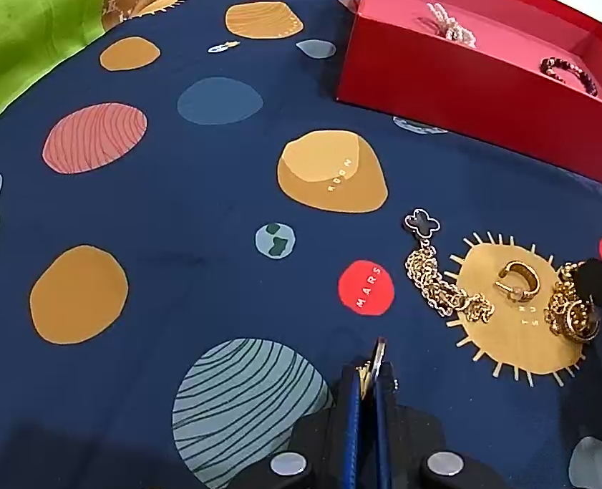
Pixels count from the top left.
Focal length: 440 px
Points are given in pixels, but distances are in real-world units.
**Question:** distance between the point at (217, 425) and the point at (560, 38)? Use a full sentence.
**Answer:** The distance of the point at (217, 425) from the point at (560, 38) is about 17.7 inches.

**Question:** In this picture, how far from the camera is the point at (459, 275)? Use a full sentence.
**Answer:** The point at (459, 275) has a depth from the camera of 6.2 inches.

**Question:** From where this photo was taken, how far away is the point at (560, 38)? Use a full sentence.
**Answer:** From the viewpoint of this photo, the point at (560, 38) is 13.8 inches away.

